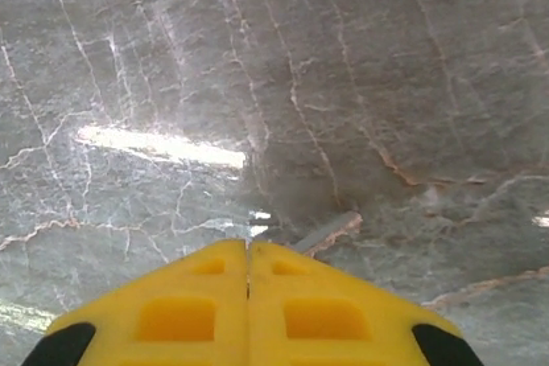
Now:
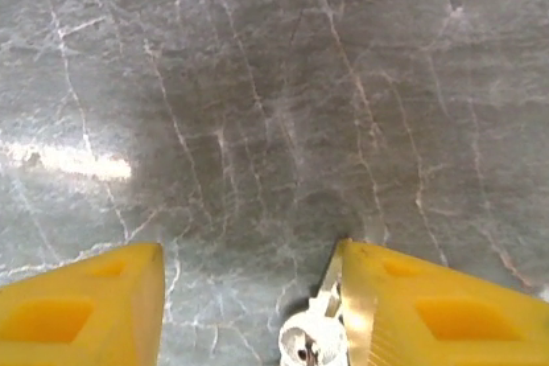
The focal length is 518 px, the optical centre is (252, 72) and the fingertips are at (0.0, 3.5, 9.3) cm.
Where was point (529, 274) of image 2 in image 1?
[411, 172]
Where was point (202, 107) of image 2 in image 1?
[94, 14]
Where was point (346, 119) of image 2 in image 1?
[217, 18]
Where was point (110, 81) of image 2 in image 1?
out of view
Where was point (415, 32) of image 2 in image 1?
out of view
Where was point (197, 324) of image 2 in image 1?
[111, 226]
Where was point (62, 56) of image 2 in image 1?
out of view
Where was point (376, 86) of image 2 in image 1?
out of view
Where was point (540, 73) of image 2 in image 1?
out of view
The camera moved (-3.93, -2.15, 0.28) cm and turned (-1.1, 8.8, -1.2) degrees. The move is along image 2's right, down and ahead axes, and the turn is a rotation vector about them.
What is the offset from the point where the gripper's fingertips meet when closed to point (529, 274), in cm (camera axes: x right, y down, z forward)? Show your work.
Same point in image 1: (411, 172)
Lens distortion: small
Corrected for the turn = (411, 172) rotated by (1.1, -8.8, 1.2) degrees = (325, 161)
Parallax in x = 325 - 529 = -204 px
Pixels from centre = 325 - 252 = 73 px
Depth = (focal length × move right - pixels from centre × move ahead) / parallax = (518 × (-3.93) - 73 × 0.28) / (-204) = (-2035.74 - 20.44) / (-204) = -2056.18 / (-204) = 10.1 cm
Right of the camera = (x - centre x) × depth / focal length = (529 - 252) × 10.1 / 518 = 5.4 cm
Down from the camera = (y - centre y) × depth / focal length = (274 - 72) × 10.1 / 518 = 3.9 cm
Offset = (right, down, depth) - fingertips = (5.4, 3.9, 10.1) - (0.0, 3.5, 9.3) = (5.4, 0.4, 0.8) cm
Between the fingers? no
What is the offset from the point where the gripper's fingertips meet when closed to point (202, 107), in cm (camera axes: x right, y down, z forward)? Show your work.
Same point in image 1: (94, 14)
Lens distortion: small
Corrected for the turn = (94, 14) rotated by (1.1, -8.8, 1.2) degrees = (3, -4)
Parallax in x = 3 - 202 = -199 px
Pixels from centre = 3 - 252 = -249 px
Depth = (focal length × move right - pixels from centre × move ahead) / parallax = (518 × (-3.93) - (-249) × 0.28) / (-199) = (-2035.74 - (-69.72)) / (-199) = -1966.02 / (-199) = 9.9 cm
Right of the camera = (x - centre x) × depth / focal length = (202 - 252) × 9.9 / 518 = -1.0 cm
Down from the camera = (y - centre y) × depth / focal length = (107 - 72) × 9.9 / 518 = 0.7 cm
Offset = (right, down, depth) - fingertips = (-1.0, 0.7, 9.9) - (0.0, 3.5, 9.3) = (-1.0, -2.8, 0.6) cm
Between the fingers? no
